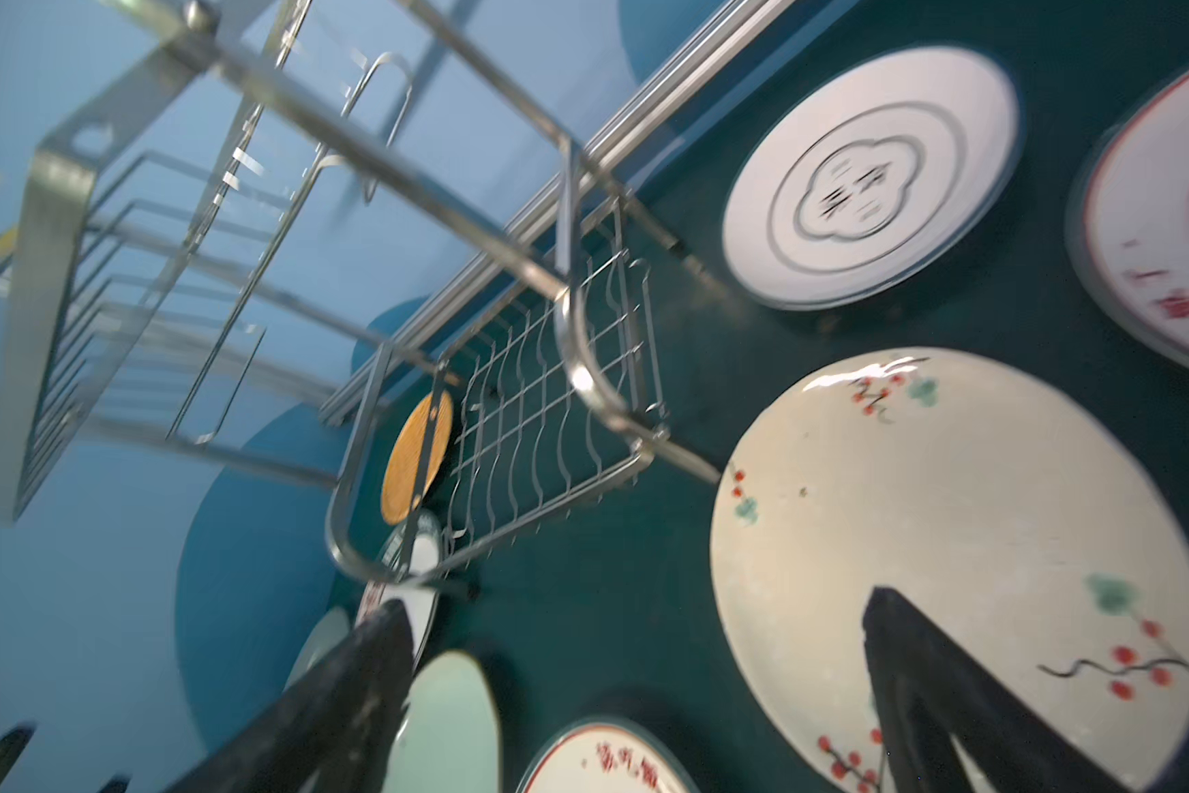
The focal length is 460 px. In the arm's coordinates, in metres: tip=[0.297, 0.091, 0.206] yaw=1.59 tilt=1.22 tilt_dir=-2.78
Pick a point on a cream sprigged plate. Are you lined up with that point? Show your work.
Cream sprigged plate: at (945, 522)
Spot straight below the gripper: (913, 678)
Gap right in the image ≈ 0.037 m
Gap up in the image ≈ 0.056 m
Image right, in the arm's axes = (cos(yaw), sin(yaw)) = (cos(1.59), sin(1.59)) = (-0.019, 1.000)
Image up, in the arm's axes = (-sin(yaw), cos(yaw)) = (-1.000, -0.019)
Move = gap right × image right + gap up × image up = 0.037 × (-0.019, 1.000) + 0.056 × (-1.000, -0.019) = (-0.057, 0.036) m
New position = tip + move = (0.297, 0.091) + (-0.057, 0.036) = (0.240, 0.127) m
Distance to move = √((-0.057)² + 0.036²) = 0.067 m
Lined up (within 0.02 m)? 0.067 ≥ 0.02, so no
